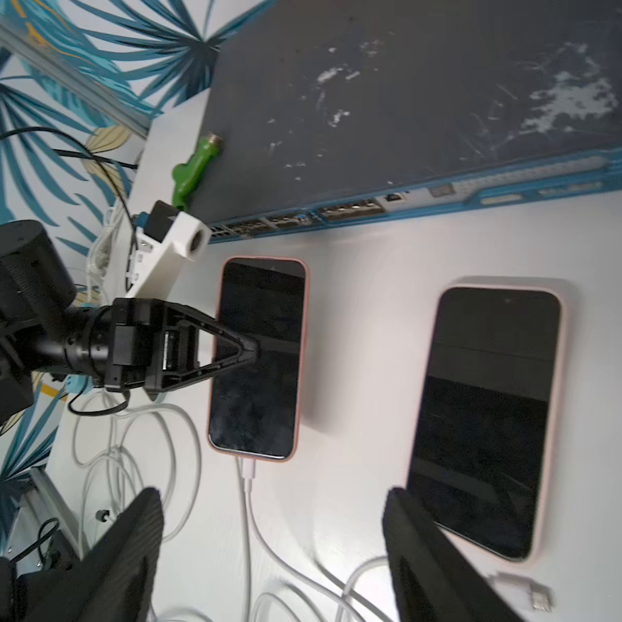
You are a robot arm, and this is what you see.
the phone near (253, 426) ahead of fingertips along the gripper's pointing direction: 14.7 cm
